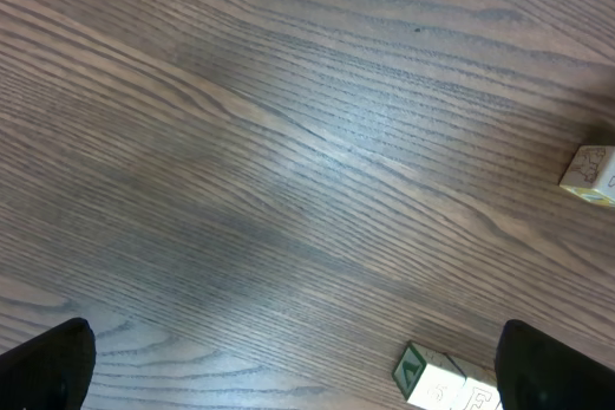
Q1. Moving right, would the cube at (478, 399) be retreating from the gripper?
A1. Yes.

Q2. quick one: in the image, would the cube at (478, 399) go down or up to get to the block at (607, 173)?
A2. up

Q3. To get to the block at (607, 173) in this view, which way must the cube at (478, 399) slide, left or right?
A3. right

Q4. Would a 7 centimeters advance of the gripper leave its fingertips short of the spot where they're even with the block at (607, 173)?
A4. Yes.

